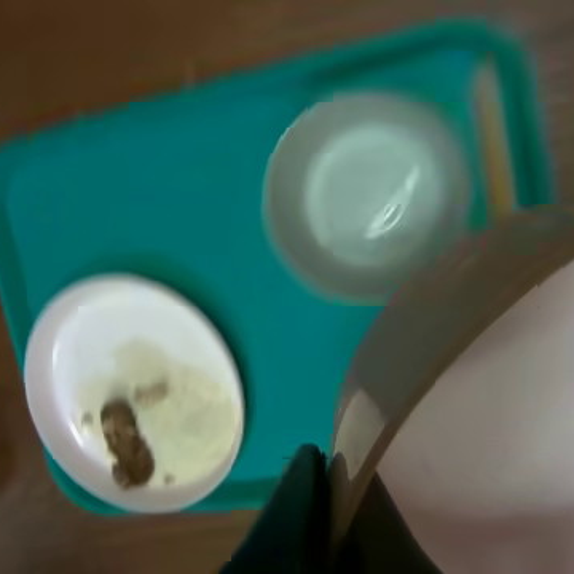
[request] Find the distance between the teal serving tray at pixel 121,192 and the camera. Report lengths in cm. Use a full sentence.
[reply] From where the picture was taken, the teal serving tray at pixel 121,192 is about 38.4 cm away.
[request] In the real world, how wide is the round white plate at pixel 115,310 (cm)? Use a full sentence.
[reply] Edge to edge, the round white plate at pixel 115,310 spans 18.8 cm.
[request] Estimate how far the teal serving tray at pixel 121,192 lies from the round white plate at pixel 115,310 in the physical scene. Report lengths in cm. Reply in plain English.
[reply] Straight-line distance, the round white plate at pixel 115,310 to the teal serving tray at pixel 121,192: 9.0 cm.
[request] Give the depth of the mottled brown food scrap at pixel 126,444 relative to the camera. Report lengths in cm. Use a full sentence.
[reply] The range from the camera to the mottled brown food scrap at pixel 126,444 is 39.7 cm.
